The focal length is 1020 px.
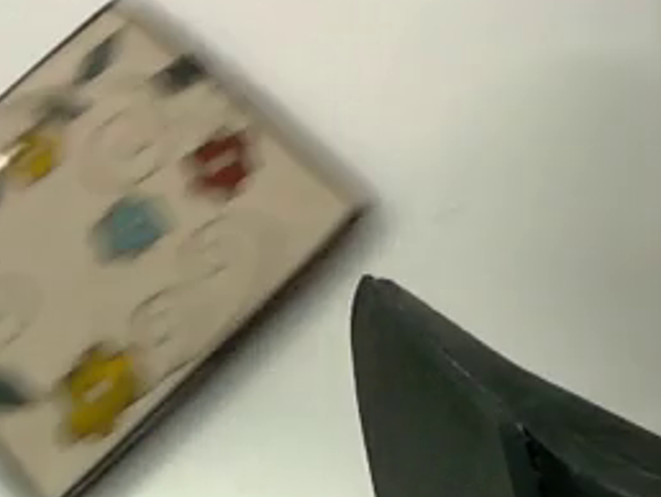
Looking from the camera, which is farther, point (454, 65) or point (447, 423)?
point (454, 65)

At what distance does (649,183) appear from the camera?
1.540 ft

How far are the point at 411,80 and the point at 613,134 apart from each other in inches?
3.91

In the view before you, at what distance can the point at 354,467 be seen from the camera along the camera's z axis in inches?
17.58

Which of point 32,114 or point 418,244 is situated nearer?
point 418,244

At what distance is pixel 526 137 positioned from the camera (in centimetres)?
49.2

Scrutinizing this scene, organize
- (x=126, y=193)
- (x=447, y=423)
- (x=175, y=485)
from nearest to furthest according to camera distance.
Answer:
(x=447, y=423) < (x=175, y=485) < (x=126, y=193)

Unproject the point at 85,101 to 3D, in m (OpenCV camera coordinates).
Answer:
(-0.134, -0.081, 0.543)

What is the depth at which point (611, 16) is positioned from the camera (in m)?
0.509

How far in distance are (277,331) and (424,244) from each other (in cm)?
7.8

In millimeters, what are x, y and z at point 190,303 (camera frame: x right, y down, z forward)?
(-67, 26, 480)

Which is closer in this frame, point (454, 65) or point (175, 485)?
point (175, 485)

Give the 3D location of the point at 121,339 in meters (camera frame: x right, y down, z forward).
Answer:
(-0.100, 0.044, 0.482)

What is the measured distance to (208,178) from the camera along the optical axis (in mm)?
506

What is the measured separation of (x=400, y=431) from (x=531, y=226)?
35.6 centimetres

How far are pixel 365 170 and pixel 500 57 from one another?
0.087m

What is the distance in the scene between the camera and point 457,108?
50.6 centimetres

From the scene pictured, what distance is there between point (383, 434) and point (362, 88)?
0.400 meters

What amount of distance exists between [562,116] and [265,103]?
14.7cm

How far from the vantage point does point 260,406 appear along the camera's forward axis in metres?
0.467

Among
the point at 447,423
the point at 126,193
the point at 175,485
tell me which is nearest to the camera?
the point at 447,423

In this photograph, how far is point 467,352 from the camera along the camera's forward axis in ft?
0.390

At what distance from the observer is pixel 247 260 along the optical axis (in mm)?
482
